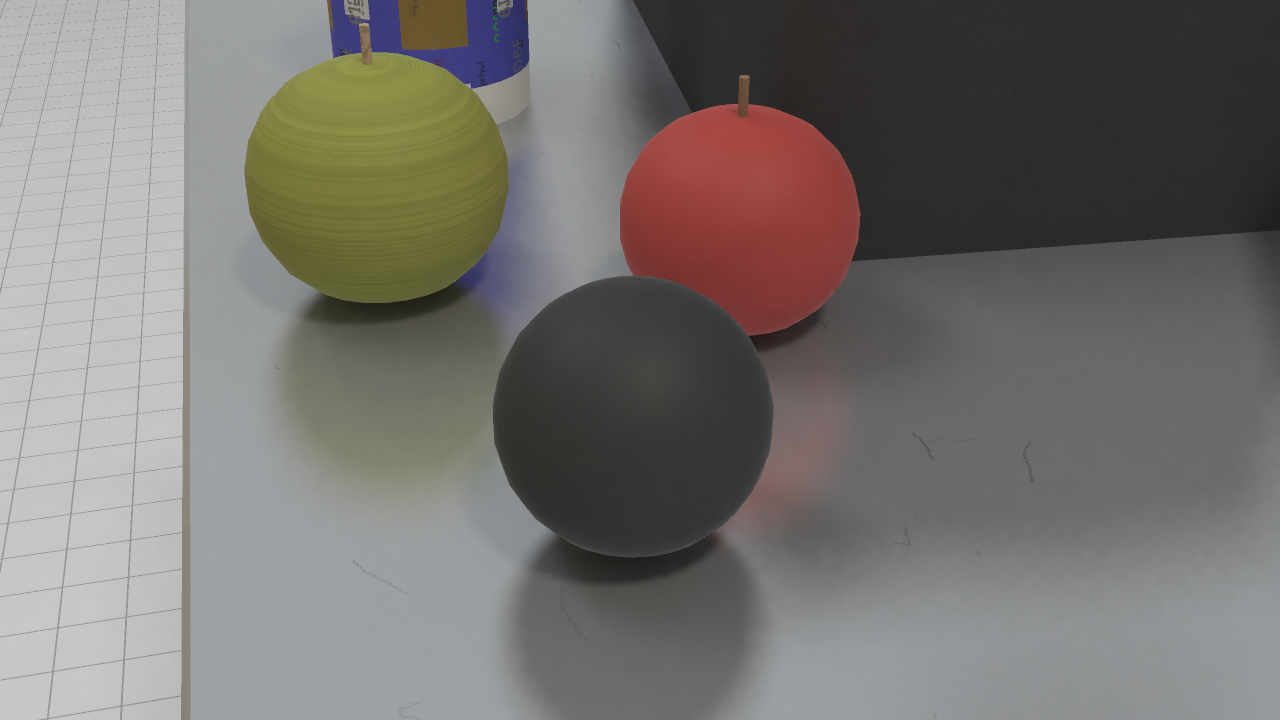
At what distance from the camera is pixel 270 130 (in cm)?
37.2

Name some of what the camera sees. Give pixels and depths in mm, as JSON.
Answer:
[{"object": "ball", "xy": [633, 416], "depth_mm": 273}]

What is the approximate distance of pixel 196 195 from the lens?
464 mm

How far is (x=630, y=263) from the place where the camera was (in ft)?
1.235

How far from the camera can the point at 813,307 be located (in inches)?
14.71

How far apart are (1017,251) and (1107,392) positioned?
0.078 metres

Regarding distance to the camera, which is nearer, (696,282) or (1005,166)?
(696,282)

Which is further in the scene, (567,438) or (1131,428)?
(1131,428)

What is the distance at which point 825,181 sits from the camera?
1.181 ft

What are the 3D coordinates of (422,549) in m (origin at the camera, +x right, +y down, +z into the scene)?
(-0.045, 0.039, 0.310)

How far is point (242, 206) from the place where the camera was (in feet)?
1.498

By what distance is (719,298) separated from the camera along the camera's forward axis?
14.22 inches

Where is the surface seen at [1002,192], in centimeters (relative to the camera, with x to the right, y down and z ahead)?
(10.3, -4.7, 42.2)

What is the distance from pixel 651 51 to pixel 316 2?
0.512ft

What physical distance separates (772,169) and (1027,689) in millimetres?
139

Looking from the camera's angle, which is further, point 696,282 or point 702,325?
point 696,282

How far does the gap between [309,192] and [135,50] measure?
2443 millimetres

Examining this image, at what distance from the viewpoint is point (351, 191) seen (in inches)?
14.28
